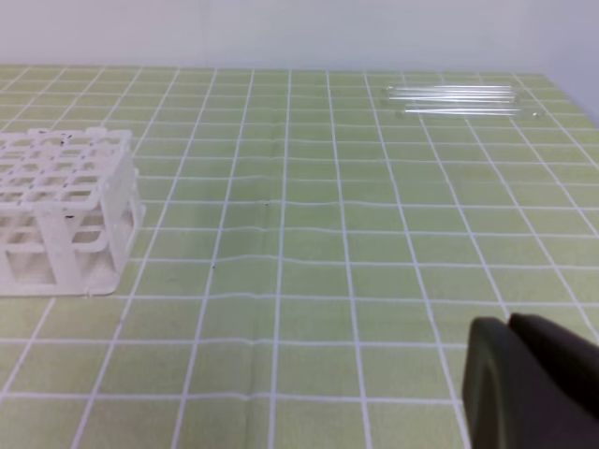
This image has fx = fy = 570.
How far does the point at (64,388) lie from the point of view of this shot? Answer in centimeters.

29.8 cm

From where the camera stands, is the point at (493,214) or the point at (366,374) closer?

the point at (366,374)

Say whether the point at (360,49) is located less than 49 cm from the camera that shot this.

no

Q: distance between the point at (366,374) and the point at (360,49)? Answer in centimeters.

53.6 cm

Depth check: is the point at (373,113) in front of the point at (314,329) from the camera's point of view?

no

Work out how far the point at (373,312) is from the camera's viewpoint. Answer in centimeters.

34.9 cm

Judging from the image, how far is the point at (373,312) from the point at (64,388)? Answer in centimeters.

17.9 cm

